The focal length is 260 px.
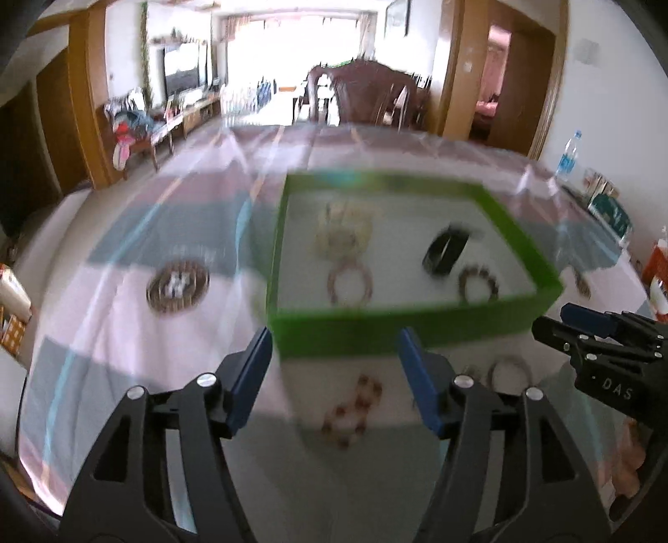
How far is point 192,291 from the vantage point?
0.247 m

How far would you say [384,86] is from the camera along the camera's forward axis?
85.0 cm

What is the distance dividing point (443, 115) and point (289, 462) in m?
2.526

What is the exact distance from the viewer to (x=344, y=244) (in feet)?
0.944

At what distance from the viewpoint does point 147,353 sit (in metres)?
0.187

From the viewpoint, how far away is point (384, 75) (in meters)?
0.820

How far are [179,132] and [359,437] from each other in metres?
4.041

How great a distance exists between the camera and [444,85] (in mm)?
1710

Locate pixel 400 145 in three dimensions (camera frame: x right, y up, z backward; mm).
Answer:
(173, 311, -608)

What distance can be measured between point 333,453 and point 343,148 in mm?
577

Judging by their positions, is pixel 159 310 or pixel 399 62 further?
pixel 399 62

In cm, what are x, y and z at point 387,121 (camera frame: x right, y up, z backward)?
(22.2, 60.2, -94.9)

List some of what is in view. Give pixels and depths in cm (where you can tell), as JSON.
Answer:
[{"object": "thin metal bangle", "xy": [509, 372]}, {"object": "brown bead bracelet", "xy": [478, 284]}, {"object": "green box", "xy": [611, 215]}, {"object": "reddish bead bracelet", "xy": [353, 412]}, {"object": "green tray", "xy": [348, 336], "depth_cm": 17.6}, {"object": "water bottle", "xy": [568, 157]}]

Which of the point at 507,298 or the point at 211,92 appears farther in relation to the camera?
the point at 211,92

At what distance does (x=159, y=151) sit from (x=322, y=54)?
3.713m

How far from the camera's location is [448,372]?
79 mm

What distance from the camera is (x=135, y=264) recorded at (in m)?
0.266

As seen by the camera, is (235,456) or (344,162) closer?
(235,456)
